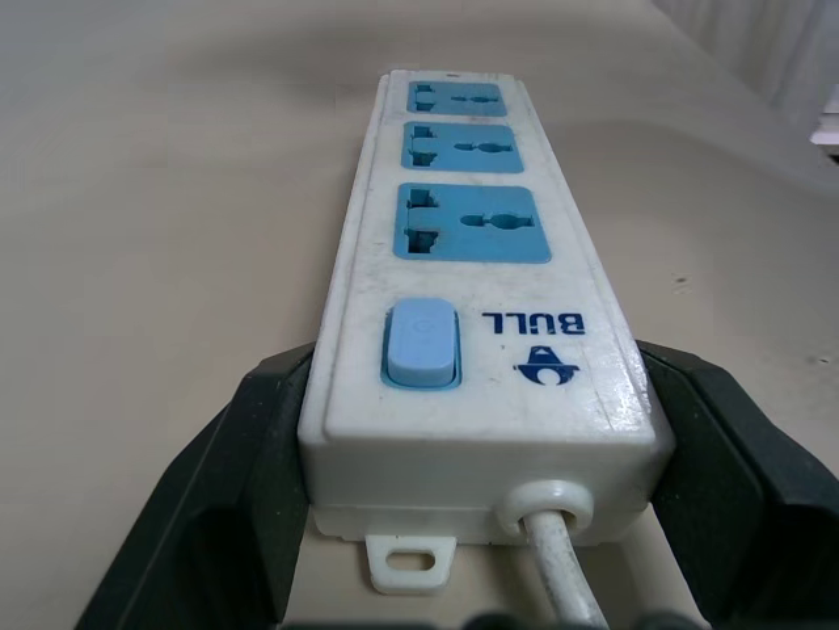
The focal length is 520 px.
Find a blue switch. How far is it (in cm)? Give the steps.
Location: (422, 341)
Opposite edges: (384, 343), (459, 343)
Size in the image = 459 - 384 = 75 px
Real size ≈ 1.2 cm
Distance = focal length · real size / size in the image = 520 · 1.2 / 75 = 8.3 cm
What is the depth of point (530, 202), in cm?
12.5
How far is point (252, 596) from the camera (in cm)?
6.6
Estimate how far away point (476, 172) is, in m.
0.140
